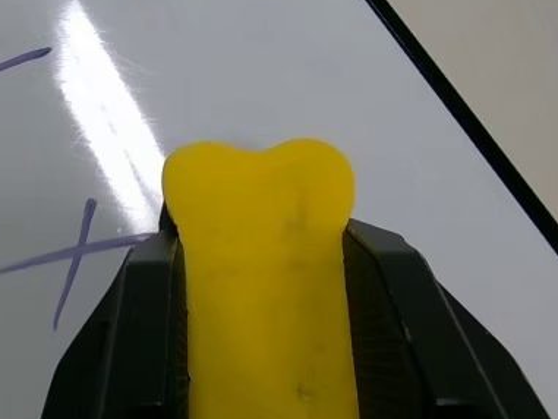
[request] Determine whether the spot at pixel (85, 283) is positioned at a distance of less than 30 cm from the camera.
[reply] Yes
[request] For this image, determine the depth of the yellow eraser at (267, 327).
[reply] 8.9 cm
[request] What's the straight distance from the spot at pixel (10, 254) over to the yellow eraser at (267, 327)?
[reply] 5.8 cm
